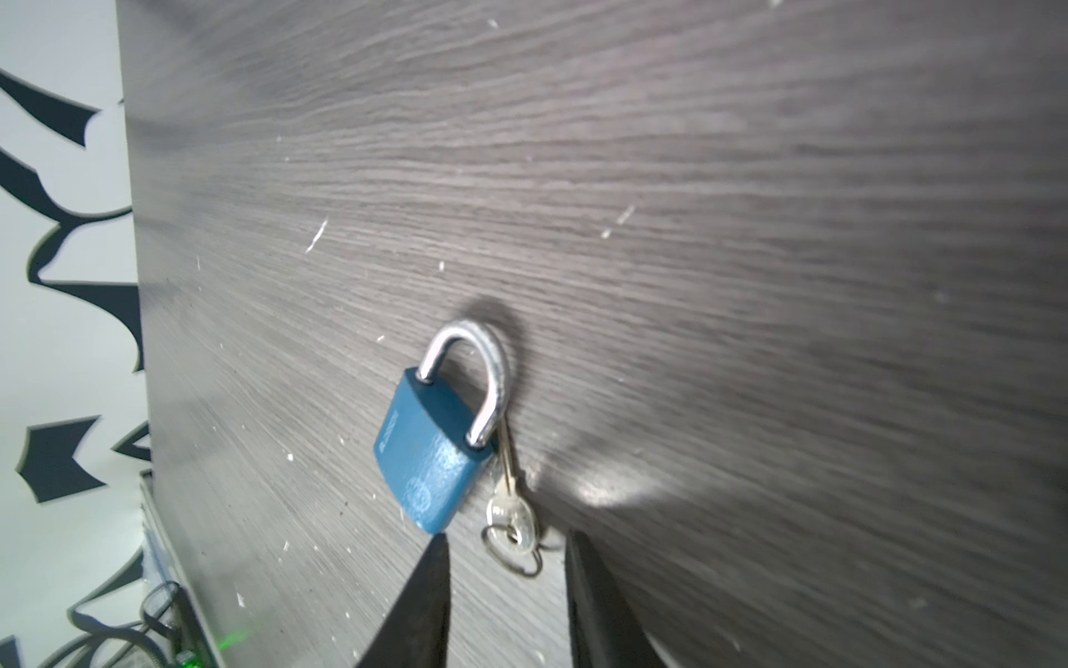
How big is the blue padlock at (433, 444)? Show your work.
Real size: about 6.2 cm
Edges: (403, 509), (488, 328)
Apparent size = sqrt((488 - 403)^2 + (509 - 328)^2) = 200 px
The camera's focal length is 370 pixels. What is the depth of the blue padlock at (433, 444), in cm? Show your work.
Depth = focal length * real size / apparent size = 370 * 6.2 / 200 = 11.5 cm
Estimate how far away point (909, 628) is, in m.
0.060
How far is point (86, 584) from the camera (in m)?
0.528
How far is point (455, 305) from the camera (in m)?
0.119
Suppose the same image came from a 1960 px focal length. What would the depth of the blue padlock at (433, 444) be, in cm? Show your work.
Depth = focal length * real size / apparent size = 1960 * 6.2 / 200 = 60.8 cm
